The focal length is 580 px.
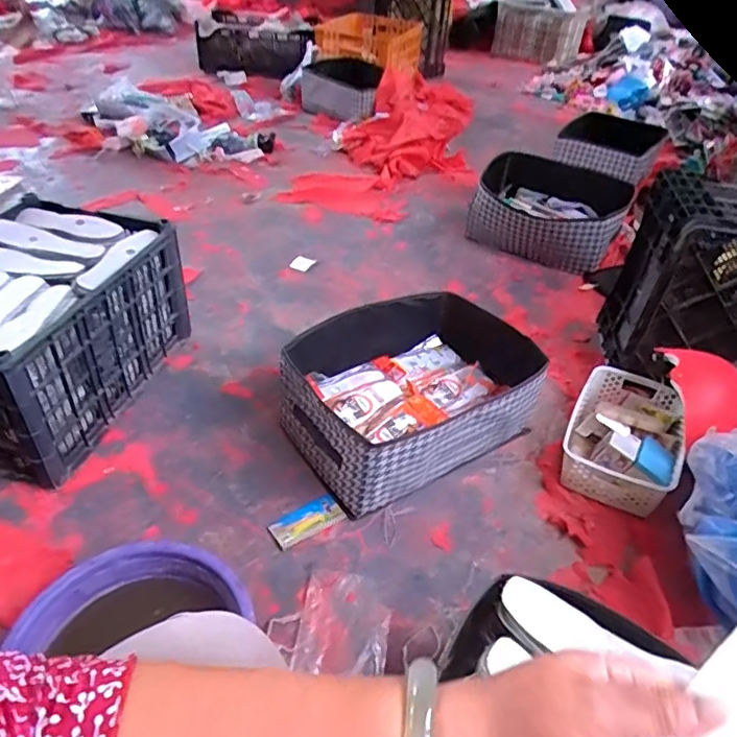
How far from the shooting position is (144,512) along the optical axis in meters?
0.98

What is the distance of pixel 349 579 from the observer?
0.88 m

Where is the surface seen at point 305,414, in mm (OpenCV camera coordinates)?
(-111, 81, 1020)

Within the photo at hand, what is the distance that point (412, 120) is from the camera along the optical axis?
2158mm

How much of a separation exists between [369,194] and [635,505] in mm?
1337

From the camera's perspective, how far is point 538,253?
1.68 m

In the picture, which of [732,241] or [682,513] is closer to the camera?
[682,513]

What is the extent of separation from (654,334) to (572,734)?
1.06 metres

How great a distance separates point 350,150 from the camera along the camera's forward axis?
218.4cm

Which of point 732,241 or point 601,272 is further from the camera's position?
point 601,272

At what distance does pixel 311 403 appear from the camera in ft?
3.22

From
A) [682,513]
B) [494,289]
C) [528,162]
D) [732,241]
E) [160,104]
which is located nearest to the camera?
[682,513]

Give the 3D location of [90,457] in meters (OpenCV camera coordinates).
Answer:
(-0.511, 0.164, 1.070)

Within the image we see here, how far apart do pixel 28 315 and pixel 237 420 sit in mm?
406

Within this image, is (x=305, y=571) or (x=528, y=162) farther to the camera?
(x=528, y=162)

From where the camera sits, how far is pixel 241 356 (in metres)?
1.36

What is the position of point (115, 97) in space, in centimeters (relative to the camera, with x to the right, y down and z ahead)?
(-89.4, -95.7, 205.9)

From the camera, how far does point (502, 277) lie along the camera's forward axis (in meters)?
1.65

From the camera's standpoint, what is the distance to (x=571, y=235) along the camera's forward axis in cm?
163.9

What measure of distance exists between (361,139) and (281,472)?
1579mm

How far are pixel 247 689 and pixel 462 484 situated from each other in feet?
2.58

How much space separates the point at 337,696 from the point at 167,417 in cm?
97.7

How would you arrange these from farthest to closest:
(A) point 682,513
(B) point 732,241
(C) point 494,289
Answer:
(C) point 494,289, (B) point 732,241, (A) point 682,513
